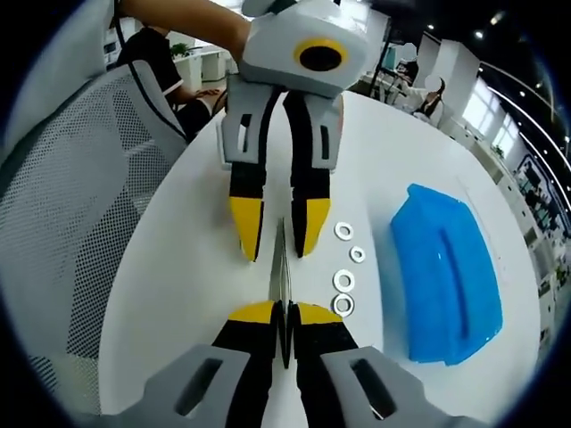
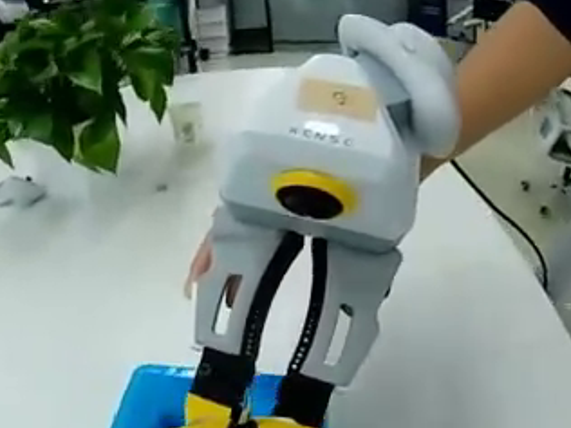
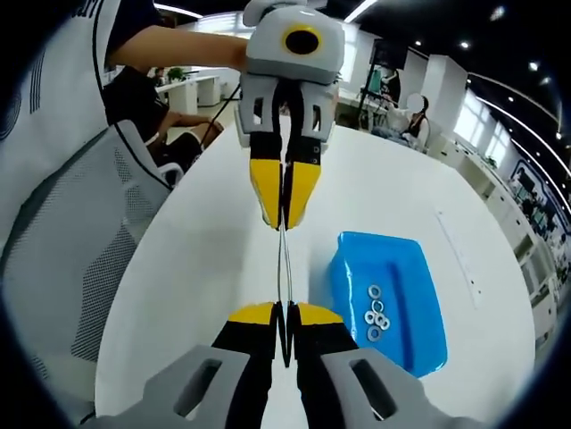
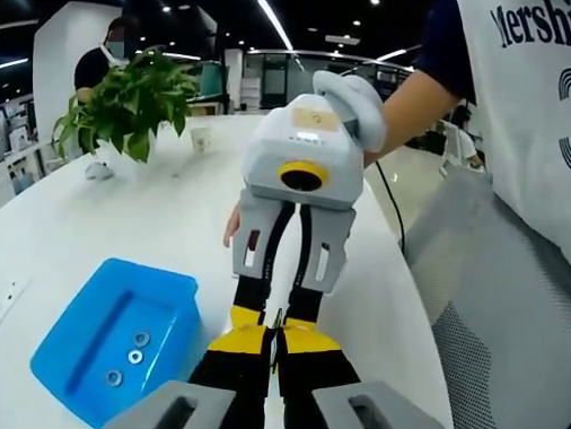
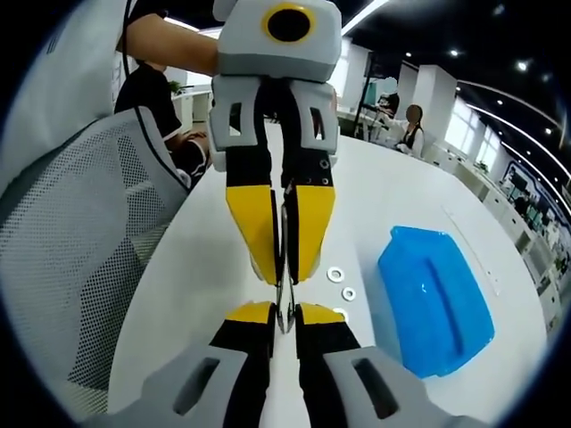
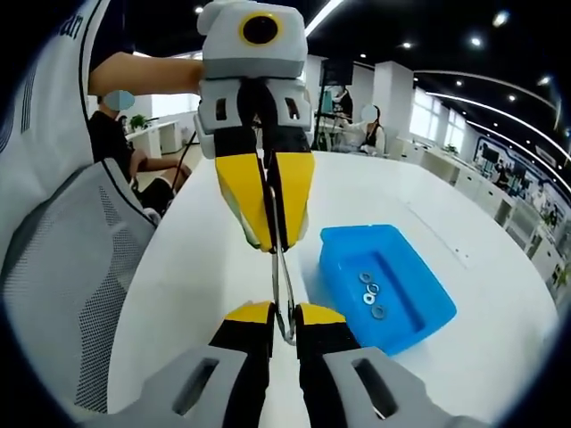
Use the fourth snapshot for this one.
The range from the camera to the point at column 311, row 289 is 0.155 metres.
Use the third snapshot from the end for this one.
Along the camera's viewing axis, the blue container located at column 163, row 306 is 0.227 metres out.
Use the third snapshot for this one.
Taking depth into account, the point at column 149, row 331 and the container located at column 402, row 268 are 0.325 metres apart.
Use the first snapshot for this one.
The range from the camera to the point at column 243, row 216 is 0.121 metres.
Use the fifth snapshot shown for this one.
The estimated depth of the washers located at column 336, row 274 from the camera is 0.195 metres.
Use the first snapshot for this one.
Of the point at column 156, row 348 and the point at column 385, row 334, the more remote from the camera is the point at column 385, row 334.
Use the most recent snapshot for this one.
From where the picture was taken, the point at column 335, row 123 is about 2.053 metres away.
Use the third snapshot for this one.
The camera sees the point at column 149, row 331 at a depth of 0.135 metres.
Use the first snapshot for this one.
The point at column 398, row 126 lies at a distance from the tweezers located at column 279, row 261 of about 0.516 metres.
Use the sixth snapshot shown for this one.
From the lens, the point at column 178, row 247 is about 0.252 metres away.
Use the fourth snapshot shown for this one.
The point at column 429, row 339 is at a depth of 0.204 metres.
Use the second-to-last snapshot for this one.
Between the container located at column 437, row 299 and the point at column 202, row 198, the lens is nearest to the container located at column 437, row 299.
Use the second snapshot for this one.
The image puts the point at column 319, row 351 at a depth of 0.149 metres.
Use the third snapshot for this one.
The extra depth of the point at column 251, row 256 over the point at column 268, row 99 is 0.102 metres.
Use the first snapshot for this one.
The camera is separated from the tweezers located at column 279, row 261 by 0.149 metres.
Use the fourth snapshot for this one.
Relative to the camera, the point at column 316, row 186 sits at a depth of 0.136 metres.
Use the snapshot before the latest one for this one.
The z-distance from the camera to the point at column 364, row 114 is 1.846 metres.
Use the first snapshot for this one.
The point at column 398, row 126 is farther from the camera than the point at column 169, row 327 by 0.321 metres.
